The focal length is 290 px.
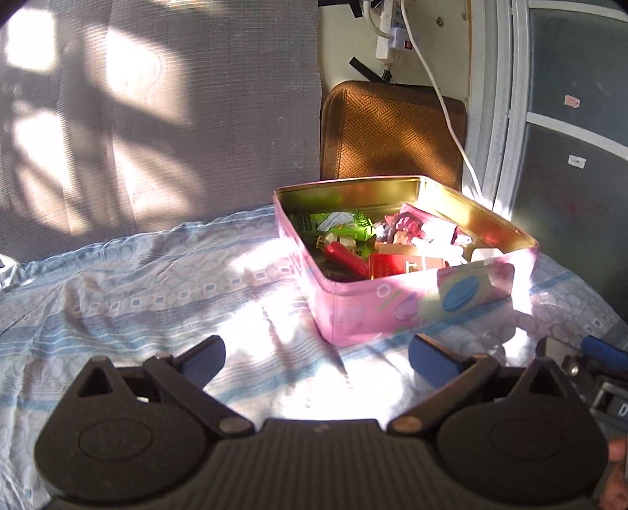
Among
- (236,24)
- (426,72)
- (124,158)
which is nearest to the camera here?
(236,24)

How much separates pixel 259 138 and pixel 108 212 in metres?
0.297

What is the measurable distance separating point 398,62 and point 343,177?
0.255 metres

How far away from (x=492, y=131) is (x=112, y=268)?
837 mm

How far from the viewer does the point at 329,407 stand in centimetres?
21.1

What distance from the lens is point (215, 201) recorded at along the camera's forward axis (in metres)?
0.479

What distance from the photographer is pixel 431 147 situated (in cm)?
55.5

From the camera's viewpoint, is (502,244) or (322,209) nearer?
(502,244)

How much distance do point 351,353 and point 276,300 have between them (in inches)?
4.36

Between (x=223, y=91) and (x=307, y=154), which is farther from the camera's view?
(x=307, y=154)

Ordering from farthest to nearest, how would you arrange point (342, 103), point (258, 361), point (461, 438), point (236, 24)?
point (342, 103) > point (236, 24) > point (258, 361) > point (461, 438)

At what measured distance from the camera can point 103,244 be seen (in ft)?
1.348

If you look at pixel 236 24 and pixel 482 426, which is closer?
pixel 482 426

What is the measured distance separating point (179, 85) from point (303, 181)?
11.10 inches

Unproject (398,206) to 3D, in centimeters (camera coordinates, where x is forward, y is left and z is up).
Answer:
(56.2, -15.6, 12.5)

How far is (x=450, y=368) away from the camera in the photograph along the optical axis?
0.097 meters

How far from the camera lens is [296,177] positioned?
510 millimetres

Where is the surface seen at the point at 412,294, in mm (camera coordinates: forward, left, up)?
(260, -85, -24)

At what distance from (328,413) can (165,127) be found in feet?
1.494

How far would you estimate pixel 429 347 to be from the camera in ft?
0.372

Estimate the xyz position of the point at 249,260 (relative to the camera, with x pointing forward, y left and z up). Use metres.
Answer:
(0.403, 0.100, 0.011)

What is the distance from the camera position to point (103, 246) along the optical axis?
0.408m

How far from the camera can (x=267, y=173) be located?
48.9 centimetres
